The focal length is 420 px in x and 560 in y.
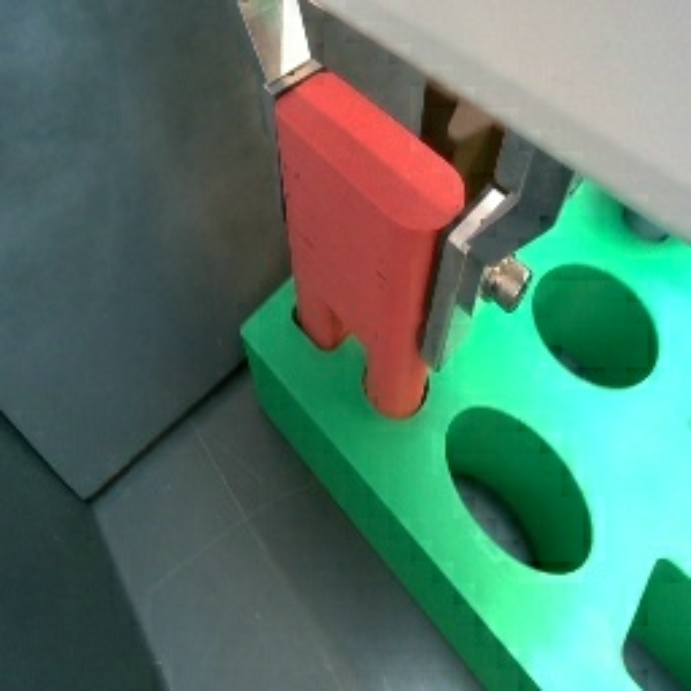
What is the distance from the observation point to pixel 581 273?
0.21m

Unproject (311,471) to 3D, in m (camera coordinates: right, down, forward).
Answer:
(-0.013, 0.047, 0.214)

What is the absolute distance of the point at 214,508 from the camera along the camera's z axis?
20.7 cm

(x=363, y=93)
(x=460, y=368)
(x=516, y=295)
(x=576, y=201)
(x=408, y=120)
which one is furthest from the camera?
(x=408, y=120)

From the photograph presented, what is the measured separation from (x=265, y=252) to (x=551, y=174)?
0.17m

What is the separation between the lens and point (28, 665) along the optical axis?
130 mm

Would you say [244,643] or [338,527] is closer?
[244,643]

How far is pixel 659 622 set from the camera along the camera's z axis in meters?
0.17

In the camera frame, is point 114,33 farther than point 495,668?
Yes

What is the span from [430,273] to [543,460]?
0.09m

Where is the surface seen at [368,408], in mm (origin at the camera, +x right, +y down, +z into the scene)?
(13, 19, 173)

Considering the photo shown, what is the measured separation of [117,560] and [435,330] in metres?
0.17

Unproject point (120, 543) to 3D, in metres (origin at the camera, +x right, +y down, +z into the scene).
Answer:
(-0.104, 0.070, 0.201)

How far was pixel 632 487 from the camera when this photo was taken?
155mm

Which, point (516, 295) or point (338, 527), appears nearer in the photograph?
point (516, 295)

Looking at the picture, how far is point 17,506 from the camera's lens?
167 mm

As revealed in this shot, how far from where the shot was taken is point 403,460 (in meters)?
0.16

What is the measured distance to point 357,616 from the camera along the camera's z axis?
0.18 meters

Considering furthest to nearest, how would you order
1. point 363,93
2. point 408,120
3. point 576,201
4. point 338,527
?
point 408,120
point 363,93
point 576,201
point 338,527

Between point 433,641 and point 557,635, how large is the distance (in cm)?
5.8

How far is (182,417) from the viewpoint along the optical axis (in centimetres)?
23.0

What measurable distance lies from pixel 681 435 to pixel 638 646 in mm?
71

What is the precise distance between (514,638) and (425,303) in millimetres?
86
